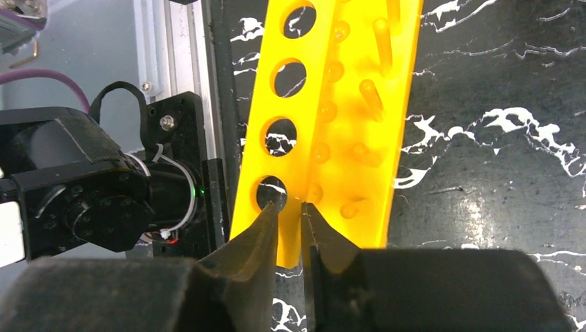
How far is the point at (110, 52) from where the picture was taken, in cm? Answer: Roughly 34.7 cm.
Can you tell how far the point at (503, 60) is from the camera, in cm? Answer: Somewhere near 20.1 cm.
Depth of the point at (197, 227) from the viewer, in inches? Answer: About 11.1 in from the camera.
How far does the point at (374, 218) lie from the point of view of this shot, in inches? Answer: Somewhere near 5.8 in.
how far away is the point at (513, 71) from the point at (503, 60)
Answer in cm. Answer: Looks like 1.0 cm.
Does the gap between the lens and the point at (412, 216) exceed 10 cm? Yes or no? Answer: Yes
